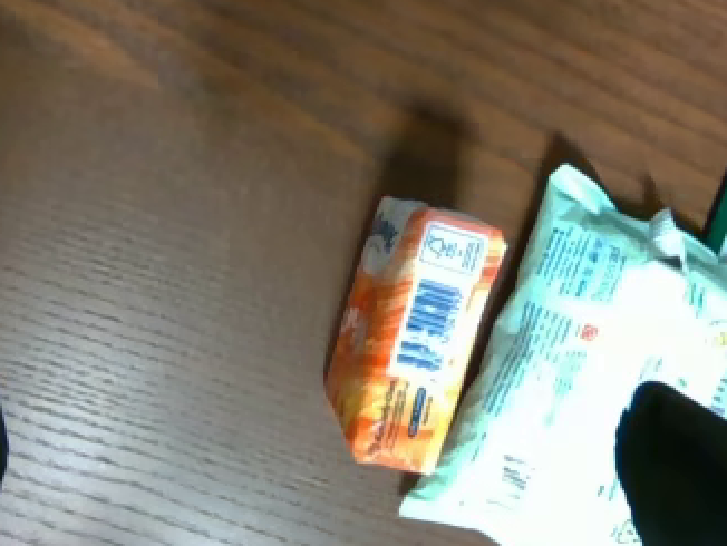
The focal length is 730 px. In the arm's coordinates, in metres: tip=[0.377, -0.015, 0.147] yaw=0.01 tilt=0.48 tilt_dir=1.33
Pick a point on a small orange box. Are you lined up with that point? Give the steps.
Small orange box: pixel (431, 255)
Going straight down, the gripper lands at: (246, 265)
Gap right in the picture ≈ 0.049 m
Gap up in the picture ≈ 0.010 m
Picture right, in the arm's axes = (cos(yaw), sin(yaw)) = (cos(0.01), sin(0.01)) = (1.000, 0.010)
Picture up, in the arm's axes = (-sin(yaw), cos(yaw)) = (-0.010, 1.000)
Move = gap right × picture right + gap up × picture up = 0.049 × (1.000, 0.010) + 0.010 × (-0.010, 1.000) = (0.049, 0.010) m
New position = tip + move = (0.377, -0.015) + (0.049, 0.010) = (0.426, -0.005) m
Distance to move = √(0.049² + 0.010²) = 0.050 m
Lined up (within 0.02 m)? 0.050 ≥ 0.02, so no
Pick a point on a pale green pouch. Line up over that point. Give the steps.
Pale green pouch: pixel (625, 315)
Going straight down, the gripper lands at: (246, 265)
Gap right in the picture ≈ 0.121 m
Gap up in the picture ≈ -0.013 m
Picture right, in the arm's axes = (cos(yaw), sin(yaw)) = (cos(0.01), sin(0.01)) = (1.000, 0.010)
Picture up, in the arm's axes = (-sin(yaw), cos(yaw)) = (-0.010, 1.000)
Move = gap right × picture right + gap up × picture up = 0.121 × (1.000, 0.010) + (-0.013) × (-0.010, 1.000) = (0.121, -0.012) m
New position = tip + move = (0.377, -0.015) + (0.121, -0.012) = (0.498, -0.027) m
Distance to move = √(0.121² + (-0.012)²) = 0.122 m
Lined up before moving (within 0.02 m)? 0.122 ≥ 0.02, so no
